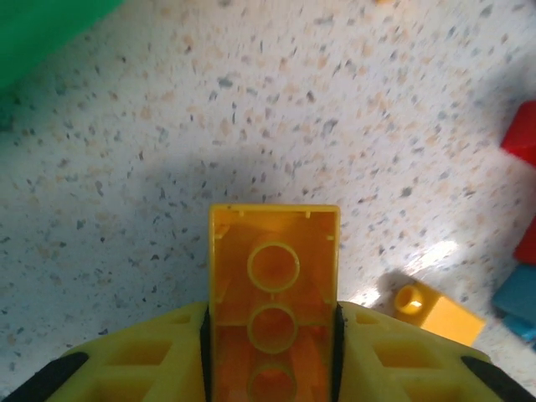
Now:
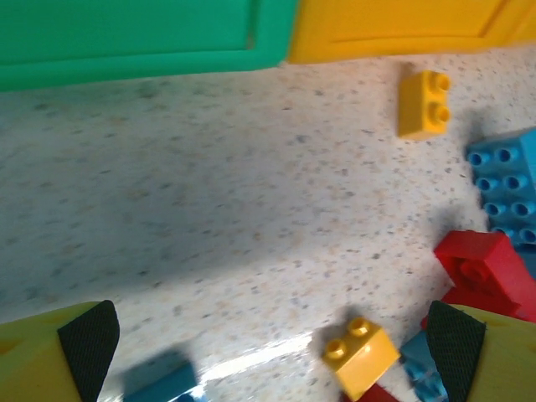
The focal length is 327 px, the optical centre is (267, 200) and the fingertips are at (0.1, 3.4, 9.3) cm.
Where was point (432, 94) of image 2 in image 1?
out of view
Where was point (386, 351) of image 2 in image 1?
[462, 320]
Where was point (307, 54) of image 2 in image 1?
out of view
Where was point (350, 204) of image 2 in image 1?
[337, 138]
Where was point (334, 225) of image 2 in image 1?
[324, 177]
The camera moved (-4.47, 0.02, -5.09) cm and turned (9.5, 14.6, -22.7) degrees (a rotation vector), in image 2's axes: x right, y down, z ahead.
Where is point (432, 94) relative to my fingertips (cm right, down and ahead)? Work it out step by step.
Same point in image 1: out of view, so can't triangulate
Depth ≈ 16.5 cm
Right of the camera = (x − centre x) × depth / focal length = (432 − 267) × 16.5 / 327 = 8.3 cm
Down from the camera = (y − centre y) × depth / focal length = (94 − 200) × 16.5 / 327 = -5.3 cm
From the fingertips = (right, down, depth) − fingertips = (8.3, -5.3, 16.5) − (0.1, 3.4, 9.3) = (8.2, -8.7, 7.2) cm
Would closing now pinch that exact spot? no
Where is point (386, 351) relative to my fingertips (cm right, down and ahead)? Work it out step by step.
Same point in image 1: (462, 320)
Lens distortion: small
With the camera's turn undone = (462, 320) rotated by (-9.5, -14.6, 22.7) degrees = (307, 422)
Disparity in x = 307 − 386 = -79 px
Pixels from centre = 307 − 267 = 40 px
Depth = (focal length × move right − pixels from centre × move ahead) / disparity = (327 × (-4.47) − 40 × (-5.09)) / (-79) = (-1461.69 − (-203.6)) / (-79) = -1258.09 / (-79) = 15.9 cm
Right of the camera = (x − centre x) × depth / focal length = (386 − 267) × 15.9 / 327 = 5.8 cm
Down from the camera = (y − centre y) × depth / focal length = (351 − 200) × 15.9 / 327 = 7.3 cm
From the fingertips = (right, down, depth) − fingertips = (5.8, 7.3, 15.9) − (0.1, 3.4, 9.3) = (5.7, 3.9, 6.6) cm
Would closing now pinch that exact spot? no
